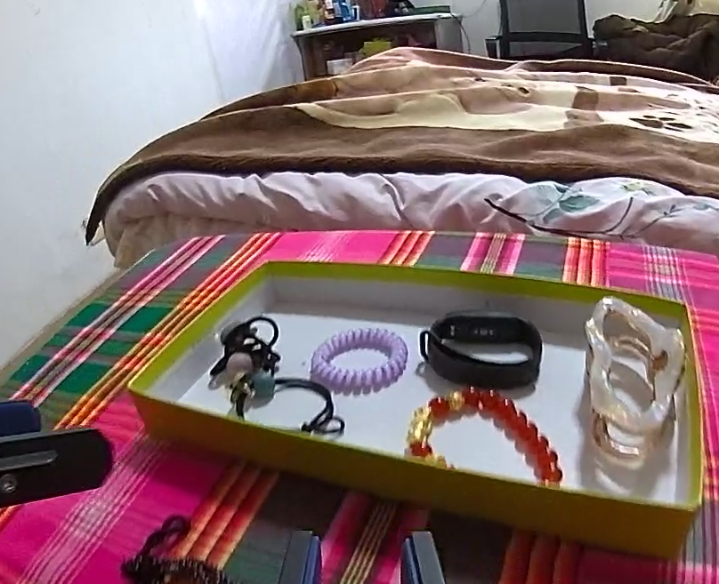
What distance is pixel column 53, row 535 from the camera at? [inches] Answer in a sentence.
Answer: The z-distance from the camera to pixel column 53, row 535 is 9.0 inches.
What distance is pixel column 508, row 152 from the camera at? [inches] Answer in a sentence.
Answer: The z-distance from the camera to pixel column 508, row 152 is 32.2 inches.
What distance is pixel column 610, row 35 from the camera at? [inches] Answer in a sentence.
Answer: The z-distance from the camera to pixel column 610, row 35 is 82.8 inches.
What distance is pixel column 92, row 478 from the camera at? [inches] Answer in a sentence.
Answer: The z-distance from the camera to pixel column 92, row 478 is 5.4 inches.
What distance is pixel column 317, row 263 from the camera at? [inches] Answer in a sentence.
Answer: The z-distance from the camera to pixel column 317, row 263 is 14.7 inches.
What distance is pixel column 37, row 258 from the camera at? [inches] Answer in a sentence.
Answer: The z-distance from the camera to pixel column 37, row 258 is 54.5 inches.
